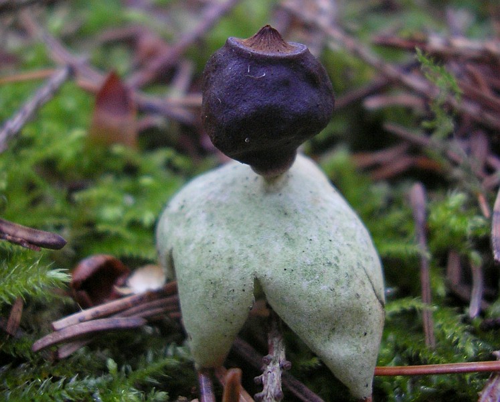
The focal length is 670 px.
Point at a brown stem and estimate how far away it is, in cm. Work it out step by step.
Pixel: (424, 259)
Edges: (416, 183), (431, 346)
Span in the image = √((431 − 416)² + (346 − 183)²) = 164 px
True span ≈ 1.8 cm
Depth = focal length × true span / span in the image = 670 × 1.8 / 164 = 7.4 cm
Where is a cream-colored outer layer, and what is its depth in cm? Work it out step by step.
Pixel: (281, 260)
Edges: (171, 202), (381, 330)
Span in the image = √((381 − 171)² + (330 − 202)²) = 246 px
True span ≈ 2.2 cm
Depth = focal length × true span / span in the image = 670 × 2.2 / 246 = 6.0 cm
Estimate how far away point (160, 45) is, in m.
0.108
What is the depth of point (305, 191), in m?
0.064
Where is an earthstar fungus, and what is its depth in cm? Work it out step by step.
Pixel: (264, 100)
Edges: (259, 173), (268, 25)
Span in the image = √((268 − 259)² + (173 − 25)²) = 148 px
True span ≈ 1.3 cm
Depth = focal length × true span / span in the image = 670 × 1.3 / 148 = 5.9 cm
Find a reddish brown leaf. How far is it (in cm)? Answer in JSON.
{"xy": [114, 114], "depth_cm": 8.7}
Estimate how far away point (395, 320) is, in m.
0.068
